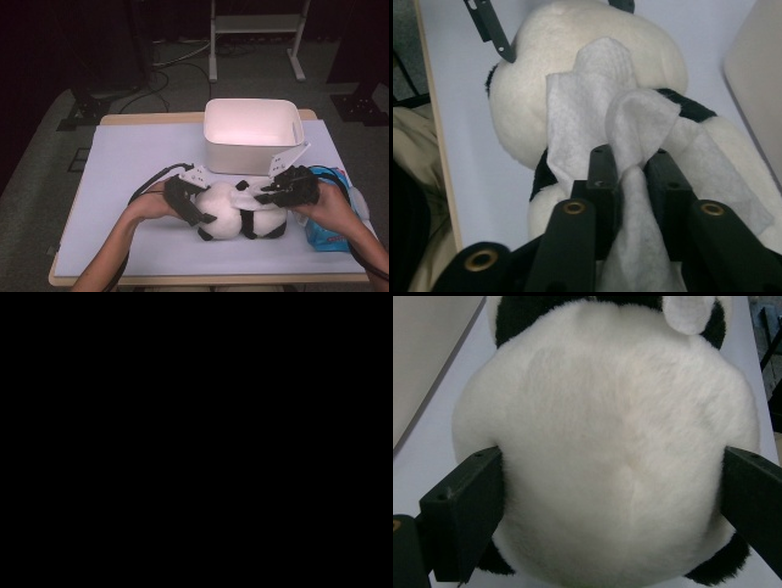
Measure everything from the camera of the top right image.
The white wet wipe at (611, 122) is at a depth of 0.099 metres.
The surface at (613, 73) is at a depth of 0.120 metres.
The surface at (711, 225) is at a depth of 0.059 metres.
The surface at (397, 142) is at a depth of 0.349 metres.
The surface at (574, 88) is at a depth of 0.116 metres.
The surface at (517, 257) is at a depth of 0.058 metres.
